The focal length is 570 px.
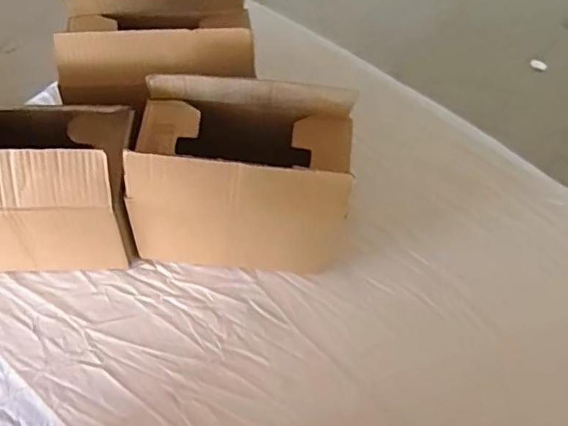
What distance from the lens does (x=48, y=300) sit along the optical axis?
678mm

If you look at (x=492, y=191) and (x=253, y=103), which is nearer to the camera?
(x=253, y=103)

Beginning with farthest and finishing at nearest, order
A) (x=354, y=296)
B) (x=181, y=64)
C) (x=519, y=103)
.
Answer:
(x=519, y=103)
(x=354, y=296)
(x=181, y=64)

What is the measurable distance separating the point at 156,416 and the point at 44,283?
0.700ft

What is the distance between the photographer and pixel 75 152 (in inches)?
21.10

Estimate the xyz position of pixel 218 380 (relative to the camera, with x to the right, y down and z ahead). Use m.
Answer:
(-0.075, 0.188, 0.652)

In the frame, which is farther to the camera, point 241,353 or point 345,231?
point 345,231

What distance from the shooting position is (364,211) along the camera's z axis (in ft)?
2.507

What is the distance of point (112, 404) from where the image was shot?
63.1 centimetres

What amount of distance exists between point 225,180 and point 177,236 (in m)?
0.119

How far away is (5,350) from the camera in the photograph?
0.643m

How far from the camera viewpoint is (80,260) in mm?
667

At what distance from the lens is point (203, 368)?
0.658 m

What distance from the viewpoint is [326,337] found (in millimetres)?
700

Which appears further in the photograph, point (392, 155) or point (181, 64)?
point (392, 155)

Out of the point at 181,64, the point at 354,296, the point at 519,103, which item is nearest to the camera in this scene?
the point at 181,64

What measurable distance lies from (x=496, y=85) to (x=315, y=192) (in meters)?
1.610

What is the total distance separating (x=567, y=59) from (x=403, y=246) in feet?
5.220

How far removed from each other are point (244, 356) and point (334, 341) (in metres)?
0.111

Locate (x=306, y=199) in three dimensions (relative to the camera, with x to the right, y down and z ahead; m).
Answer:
(0.022, -0.014, 0.578)

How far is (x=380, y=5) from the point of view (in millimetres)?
2084

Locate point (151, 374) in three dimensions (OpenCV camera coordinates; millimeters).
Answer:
(-150, 183, 650)

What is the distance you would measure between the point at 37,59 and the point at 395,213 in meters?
1.475
